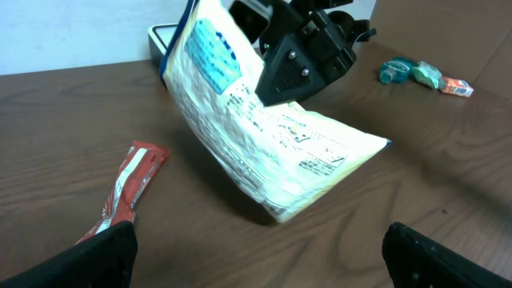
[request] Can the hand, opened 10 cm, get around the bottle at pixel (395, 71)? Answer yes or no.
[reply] yes
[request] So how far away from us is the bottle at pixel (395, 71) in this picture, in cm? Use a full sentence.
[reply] The camera sees the bottle at pixel (395, 71) at a depth of 69.1 cm.
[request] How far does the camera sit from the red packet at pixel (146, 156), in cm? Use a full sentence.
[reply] The estimated depth of the red packet at pixel (146, 156) from the camera is 35.7 cm.
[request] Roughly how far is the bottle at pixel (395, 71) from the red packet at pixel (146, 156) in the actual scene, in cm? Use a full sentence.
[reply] A string stretched from the bottle at pixel (395, 71) to the red packet at pixel (146, 156) would measure 65.5 cm.
